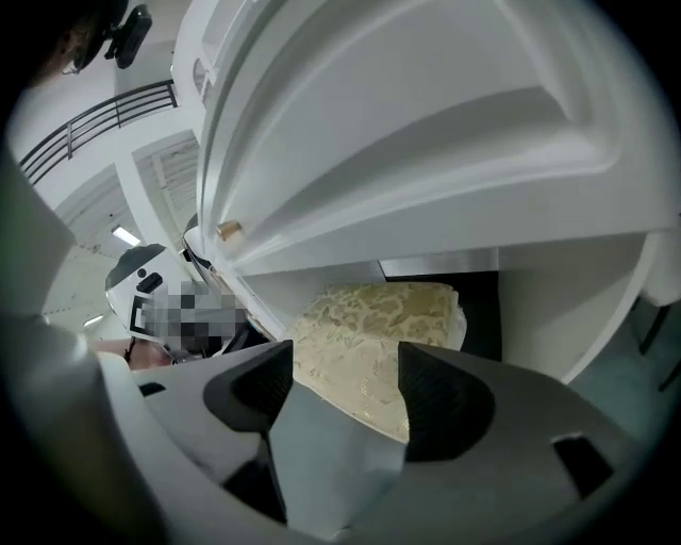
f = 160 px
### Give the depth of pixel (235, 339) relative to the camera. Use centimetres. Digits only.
96.2

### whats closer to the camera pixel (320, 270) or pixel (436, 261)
pixel (320, 270)

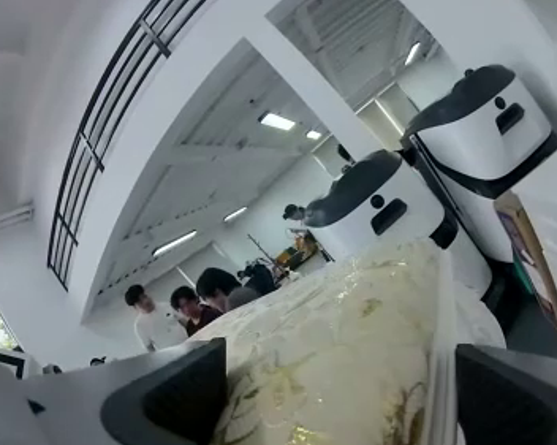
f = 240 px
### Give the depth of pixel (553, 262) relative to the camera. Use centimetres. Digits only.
41.1

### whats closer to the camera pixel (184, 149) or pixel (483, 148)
pixel (483, 148)

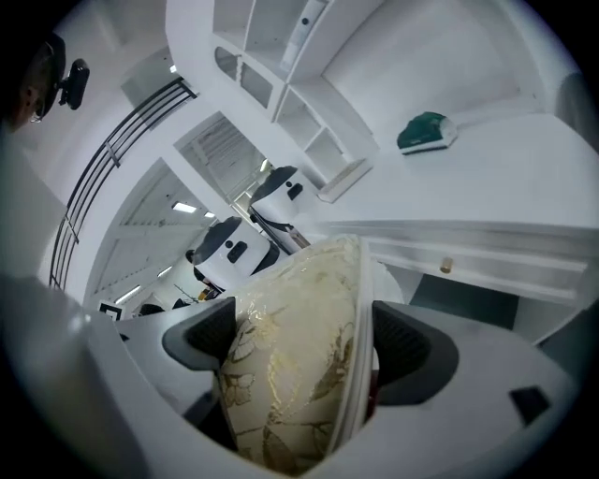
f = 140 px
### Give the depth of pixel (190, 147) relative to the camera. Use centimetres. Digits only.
176.7

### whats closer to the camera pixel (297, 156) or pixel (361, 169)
pixel (361, 169)

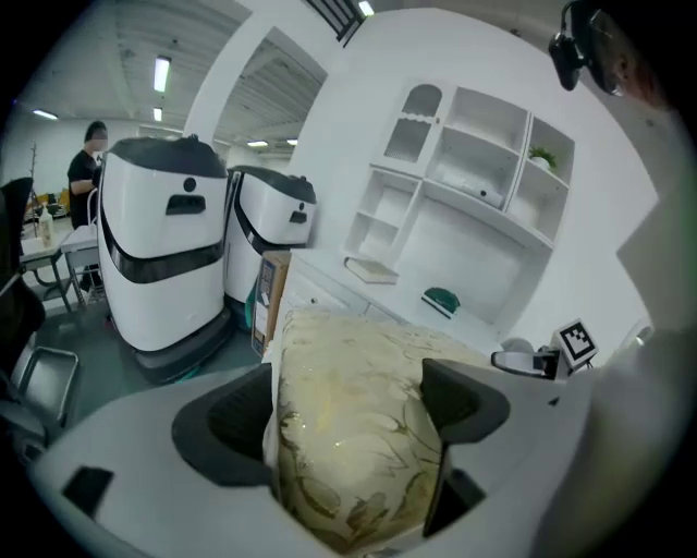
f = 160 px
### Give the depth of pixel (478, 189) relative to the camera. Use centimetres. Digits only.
57.1

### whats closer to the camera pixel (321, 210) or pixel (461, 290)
pixel (461, 290)

